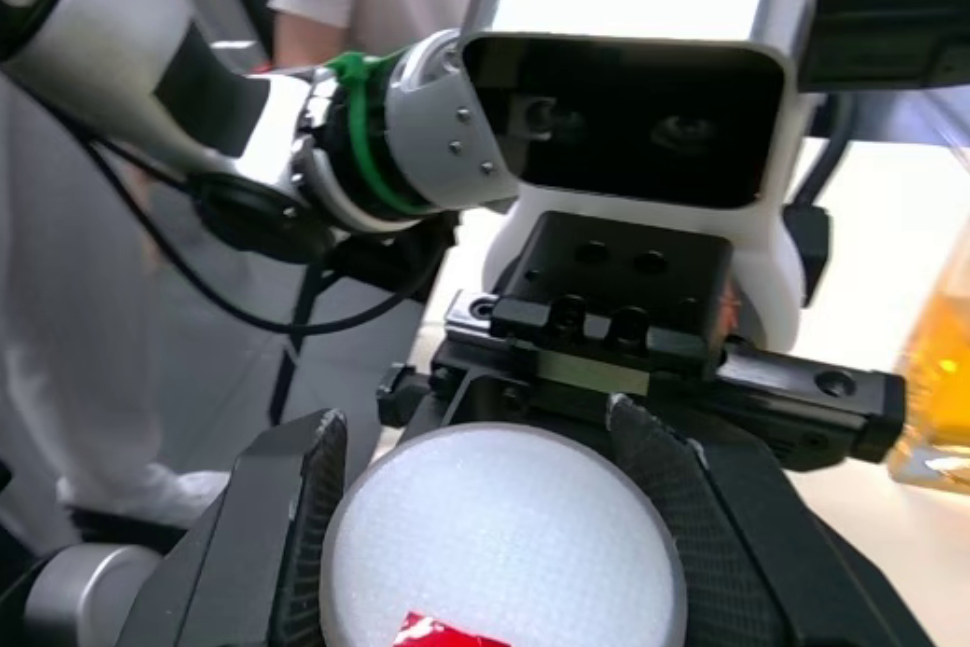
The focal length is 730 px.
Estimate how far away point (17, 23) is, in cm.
23.0
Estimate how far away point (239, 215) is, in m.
0.303
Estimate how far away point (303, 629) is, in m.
0.066
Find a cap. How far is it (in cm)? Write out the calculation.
Location: (502, 577)
Opposite edges: (323, 625), (685, 625)
Span in pixels = 685 − 323 = 362 px
Physical span ≈ 3.5 cm
Depth = focal length × physical span ÷ span in pixels = 730 × 3.5 ÷ 362 = 7.1 cm
